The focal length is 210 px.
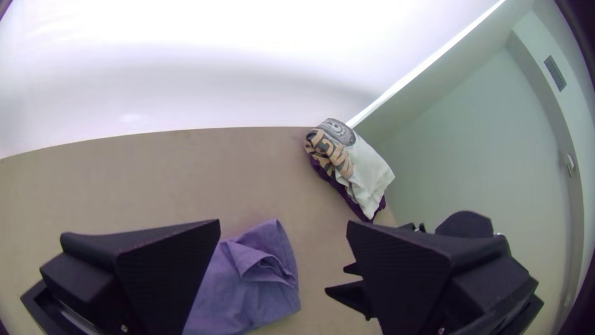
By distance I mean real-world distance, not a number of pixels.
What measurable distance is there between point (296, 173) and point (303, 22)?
35.4 cm

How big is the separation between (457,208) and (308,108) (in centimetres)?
151.1

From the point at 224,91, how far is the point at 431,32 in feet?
2.428

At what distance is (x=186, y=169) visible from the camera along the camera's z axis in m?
0.379

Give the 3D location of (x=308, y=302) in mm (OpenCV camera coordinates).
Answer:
(53, 267, 377)

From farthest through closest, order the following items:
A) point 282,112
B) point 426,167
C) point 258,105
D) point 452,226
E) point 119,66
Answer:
1. point 426,167
2. point 282,112
3. point 258,105
4. point 119,66
5. point 452,226

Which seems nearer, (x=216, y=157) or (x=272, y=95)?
(x=216, y=157)

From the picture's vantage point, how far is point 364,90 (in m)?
0.777

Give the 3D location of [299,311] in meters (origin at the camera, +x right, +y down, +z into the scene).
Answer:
(0.034, 0.277, 0.357)

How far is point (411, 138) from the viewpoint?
1.585 meters

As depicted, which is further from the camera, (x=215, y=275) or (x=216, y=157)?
(x=216, y=157)

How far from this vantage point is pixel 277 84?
52.0 centimetres

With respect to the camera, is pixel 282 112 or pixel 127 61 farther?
pixel 282 112

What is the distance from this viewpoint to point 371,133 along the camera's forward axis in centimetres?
144.3

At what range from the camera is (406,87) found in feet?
2.689

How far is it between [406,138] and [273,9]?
5.627 ft

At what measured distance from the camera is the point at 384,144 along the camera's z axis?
70.75 inches

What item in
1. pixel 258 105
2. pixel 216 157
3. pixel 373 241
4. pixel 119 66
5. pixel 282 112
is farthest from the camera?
pixel 282 112

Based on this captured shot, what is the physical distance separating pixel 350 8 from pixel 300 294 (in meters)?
0.614

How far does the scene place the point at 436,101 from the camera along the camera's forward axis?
52.41 inches

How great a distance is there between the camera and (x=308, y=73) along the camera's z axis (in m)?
0.535

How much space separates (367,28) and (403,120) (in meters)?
1.280

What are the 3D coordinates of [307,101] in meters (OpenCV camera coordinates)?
(0.080, -0.229, 0.670)
